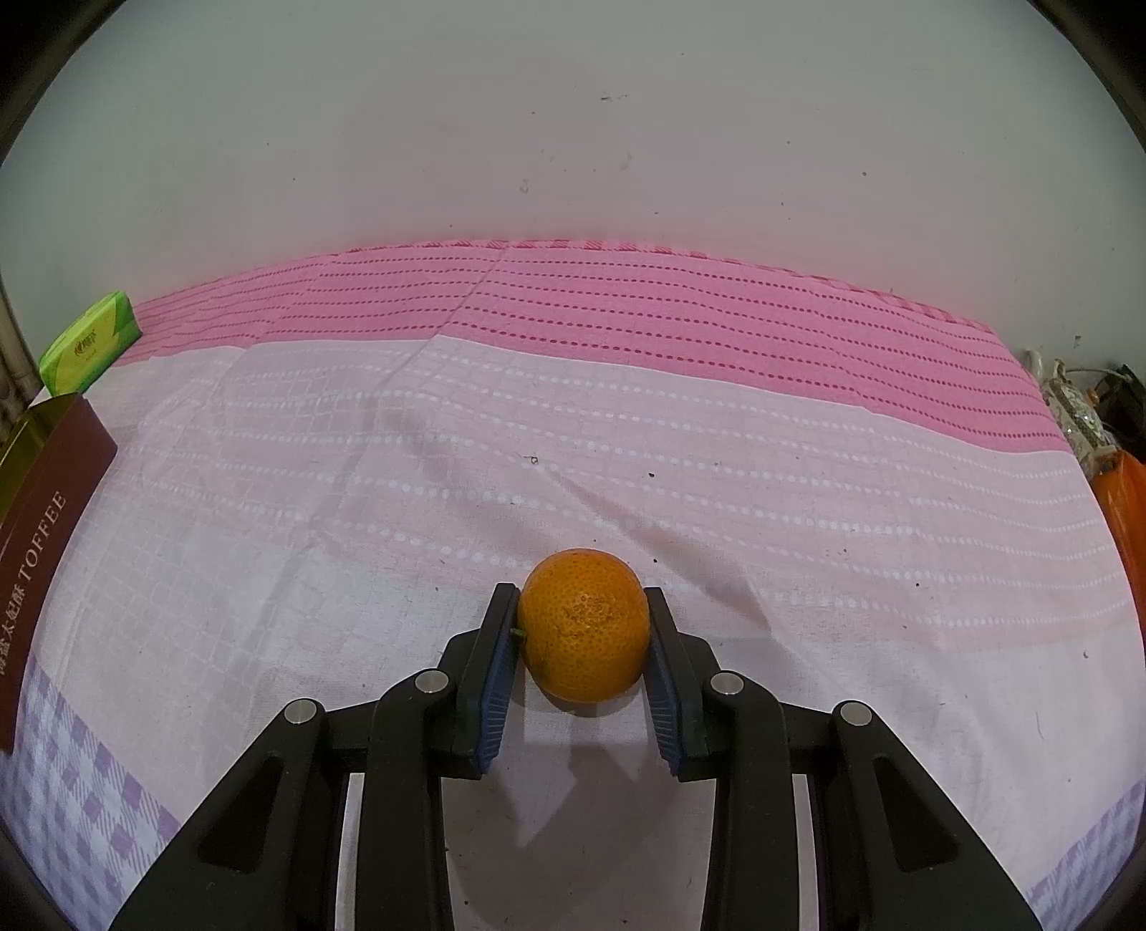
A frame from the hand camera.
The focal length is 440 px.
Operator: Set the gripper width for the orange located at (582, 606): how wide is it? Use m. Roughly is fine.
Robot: Something like 0.03 m.
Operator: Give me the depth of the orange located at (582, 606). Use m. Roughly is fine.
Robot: About 0.09 m from the camera.
